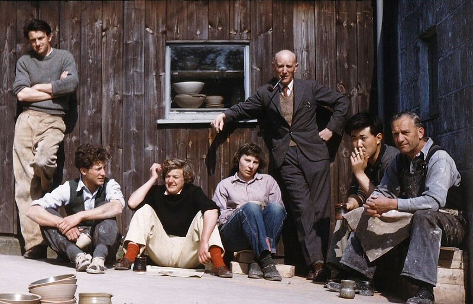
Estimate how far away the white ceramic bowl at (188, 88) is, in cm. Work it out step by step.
Edges: (172, 87), (203, 86)
Real size ≈ 33.8 cm
Size in pixels = √((203 - 172)² + (87 - 86)²) = 31 px
Focal length ≈ 640 px
Depth = focal length · real size / size in pixels = 640 · 33.8 / 31 = 697.8 cm
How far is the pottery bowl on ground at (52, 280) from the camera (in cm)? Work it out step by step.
Edges: (30, 283), (76, 275)
Real size ≈ 29.4 cm
Size in pixels = √((76 - 30)² + (283 - 275)²) = 47 px
Depth = focal length · real size / size in pixels = 640 · 29.4 / 47 = 400.3 cm
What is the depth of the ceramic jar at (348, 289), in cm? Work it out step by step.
Edges: (347, 279), (347, 298)
Real size ≈ 14.5 cm
Size in pixels = 298 - 279 = 19 px
Depth = focal length · real size / size in pixels = 640 · 14.5 / 19 = 488.4 cm
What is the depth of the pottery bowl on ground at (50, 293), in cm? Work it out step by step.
Edges: (28, 291), (76, 290)
Real size ≈ 29.0 cm
Size in pixels = √((76 - 28)² + (291 - 290)²) = 48 px
Depth = focal length · real size / size in pixels = 640 · 29.0 / 48 = 386.7 cm
